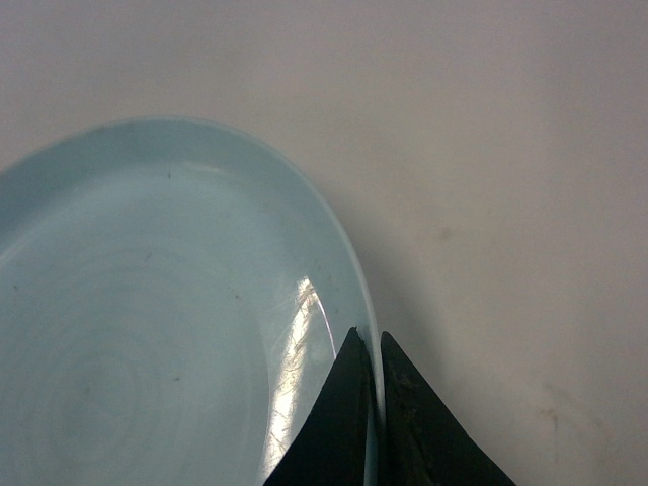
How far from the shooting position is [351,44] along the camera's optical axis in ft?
0.61

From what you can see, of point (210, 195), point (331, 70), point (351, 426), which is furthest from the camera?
point (331, 70)

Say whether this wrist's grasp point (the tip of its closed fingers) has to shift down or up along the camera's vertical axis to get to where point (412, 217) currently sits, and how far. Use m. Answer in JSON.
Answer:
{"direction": "up", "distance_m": 0.035}

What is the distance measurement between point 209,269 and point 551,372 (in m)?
0.11

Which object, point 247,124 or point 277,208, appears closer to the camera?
point 277,208

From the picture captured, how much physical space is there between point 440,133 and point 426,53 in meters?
0.04

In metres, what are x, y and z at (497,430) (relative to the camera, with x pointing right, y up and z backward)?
(0.046, -0.049, -0.111)

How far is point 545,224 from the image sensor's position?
0.442ft

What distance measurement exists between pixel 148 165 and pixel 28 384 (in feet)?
0.27

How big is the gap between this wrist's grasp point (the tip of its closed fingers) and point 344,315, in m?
0.01

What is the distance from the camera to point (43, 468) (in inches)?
4.56

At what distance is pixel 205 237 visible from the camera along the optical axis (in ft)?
0.44

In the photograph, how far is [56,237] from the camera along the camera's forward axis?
0.494 feet

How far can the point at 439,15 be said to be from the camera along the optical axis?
0.18m

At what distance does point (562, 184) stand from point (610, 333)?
0.05m

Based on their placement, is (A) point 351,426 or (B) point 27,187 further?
(B) point 27,187

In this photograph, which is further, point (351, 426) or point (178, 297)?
point (178, 297)

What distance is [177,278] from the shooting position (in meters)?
0.13

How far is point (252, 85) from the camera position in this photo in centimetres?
18.2

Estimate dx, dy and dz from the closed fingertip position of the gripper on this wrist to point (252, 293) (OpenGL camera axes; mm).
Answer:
(-32, 11, -21)

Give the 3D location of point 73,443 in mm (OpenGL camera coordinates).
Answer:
(-74, -55, -117)

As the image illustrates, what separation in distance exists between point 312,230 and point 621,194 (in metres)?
0.10

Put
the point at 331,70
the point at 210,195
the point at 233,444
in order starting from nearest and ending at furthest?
the point at 233,444 < the point at 210,195 < the point at 331,70

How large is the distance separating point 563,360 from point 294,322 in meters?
0.08

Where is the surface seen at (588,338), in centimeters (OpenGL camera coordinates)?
(7.6, -2.5, -11.8)

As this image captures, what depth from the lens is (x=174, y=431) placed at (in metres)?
0.11

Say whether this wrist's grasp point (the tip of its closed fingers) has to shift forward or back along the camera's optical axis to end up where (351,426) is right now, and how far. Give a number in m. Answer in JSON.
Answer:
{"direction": "back", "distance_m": 0.033}
